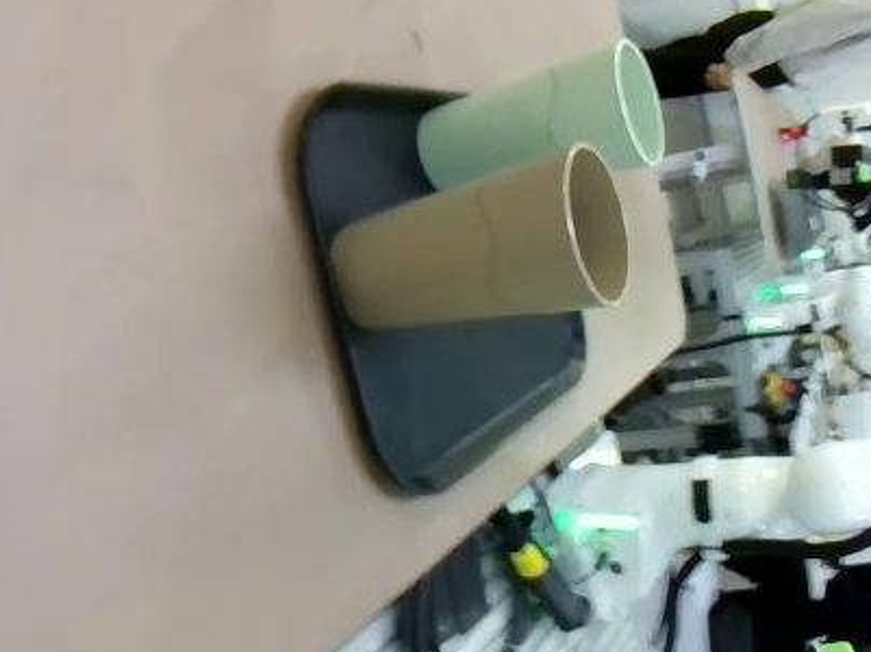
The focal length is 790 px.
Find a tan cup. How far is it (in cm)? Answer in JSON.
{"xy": [526, 240], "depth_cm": 37.9}
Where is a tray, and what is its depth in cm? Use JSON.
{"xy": [439, 392], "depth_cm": 53.5}
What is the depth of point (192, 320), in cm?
35.1
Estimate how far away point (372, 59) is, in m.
0.503
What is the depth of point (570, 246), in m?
0.372
